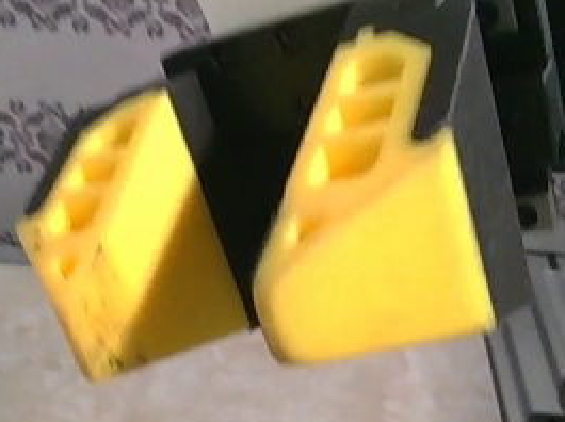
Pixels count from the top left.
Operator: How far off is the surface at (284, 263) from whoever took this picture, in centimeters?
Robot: It's about 12.2cm away.
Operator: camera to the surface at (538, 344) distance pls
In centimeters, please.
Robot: The depth is 65.5cm.
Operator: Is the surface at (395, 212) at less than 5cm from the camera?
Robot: No.
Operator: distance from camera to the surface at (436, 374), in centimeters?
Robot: The surface at (436, 374) sits about 61.9cm away.
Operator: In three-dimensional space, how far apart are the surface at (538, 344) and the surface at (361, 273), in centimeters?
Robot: The distance is about 57.1cm.
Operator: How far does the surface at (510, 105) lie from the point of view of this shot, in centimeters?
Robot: I'd estimate 18.3cm.
